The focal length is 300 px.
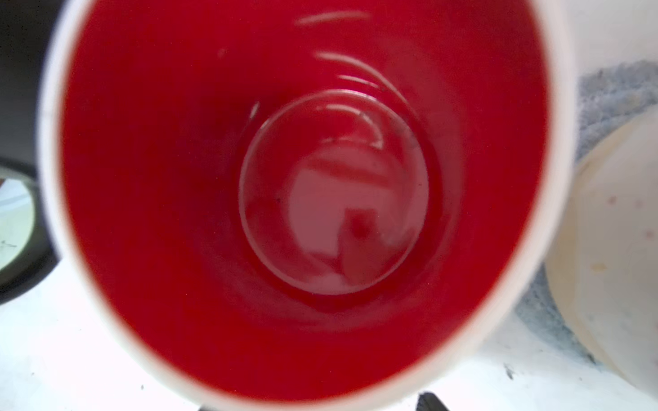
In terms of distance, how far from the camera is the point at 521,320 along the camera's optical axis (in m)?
0.12

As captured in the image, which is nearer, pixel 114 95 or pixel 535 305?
pixel 114 95

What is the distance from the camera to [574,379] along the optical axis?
0.12 m

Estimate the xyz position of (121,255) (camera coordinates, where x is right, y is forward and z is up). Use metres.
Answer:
(-0.042, 0.060, -0.010)

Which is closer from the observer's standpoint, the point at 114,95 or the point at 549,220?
the point at 549,220

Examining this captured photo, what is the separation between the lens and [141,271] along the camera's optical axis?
6.2 cm

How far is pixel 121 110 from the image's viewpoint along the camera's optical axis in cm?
6.5

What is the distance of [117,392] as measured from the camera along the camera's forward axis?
14.0 centimetres

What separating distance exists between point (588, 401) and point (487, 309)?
0.12 meters

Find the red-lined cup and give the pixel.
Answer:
(304, 176)

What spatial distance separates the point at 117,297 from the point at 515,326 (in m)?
0.14

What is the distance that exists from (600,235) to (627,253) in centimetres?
1.0

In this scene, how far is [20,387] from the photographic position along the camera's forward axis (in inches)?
5.77

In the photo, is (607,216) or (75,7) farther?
(607,216)

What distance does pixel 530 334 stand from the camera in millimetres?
119

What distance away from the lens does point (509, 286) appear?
4.2 centimetres

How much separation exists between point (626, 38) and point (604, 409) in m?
0.14

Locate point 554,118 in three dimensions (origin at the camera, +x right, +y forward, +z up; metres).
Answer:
(0.031, 0.043, 0.011)
